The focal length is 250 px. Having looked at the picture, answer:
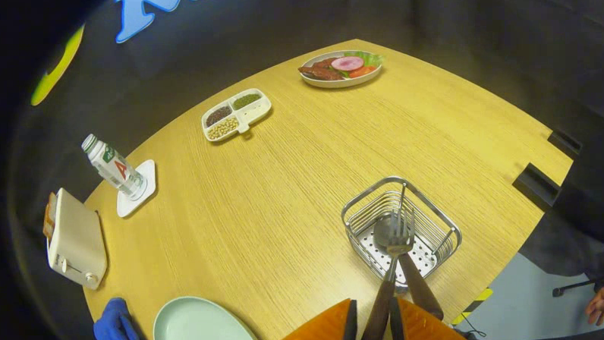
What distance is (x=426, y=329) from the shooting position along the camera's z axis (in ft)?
0.255

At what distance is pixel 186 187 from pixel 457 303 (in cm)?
47.7

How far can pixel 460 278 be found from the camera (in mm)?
204

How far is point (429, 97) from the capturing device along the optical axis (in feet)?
1.455

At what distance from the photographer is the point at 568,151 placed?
24.6 centimetres

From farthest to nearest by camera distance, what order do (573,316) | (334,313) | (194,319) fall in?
(573,316) → (194,319) → (334,313)

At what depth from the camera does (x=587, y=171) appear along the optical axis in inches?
17.92

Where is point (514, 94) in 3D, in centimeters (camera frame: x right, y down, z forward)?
(62.1, -31.5, 53.9)

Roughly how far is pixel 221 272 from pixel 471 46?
92.4cm

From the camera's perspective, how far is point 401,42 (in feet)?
2.611

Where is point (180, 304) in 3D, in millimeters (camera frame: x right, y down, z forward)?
(-180, 185, 257)

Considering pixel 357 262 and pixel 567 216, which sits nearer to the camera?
pixel 357 262

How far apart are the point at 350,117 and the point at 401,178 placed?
27.0 centimetres

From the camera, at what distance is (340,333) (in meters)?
0.089

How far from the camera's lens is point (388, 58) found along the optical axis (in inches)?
24.62

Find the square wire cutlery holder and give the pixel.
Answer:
(424, 261)

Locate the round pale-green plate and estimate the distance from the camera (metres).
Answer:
(196,338), 0.233 metres

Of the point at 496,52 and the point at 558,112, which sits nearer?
the point at 558,112

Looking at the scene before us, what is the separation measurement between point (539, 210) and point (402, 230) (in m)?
0.207
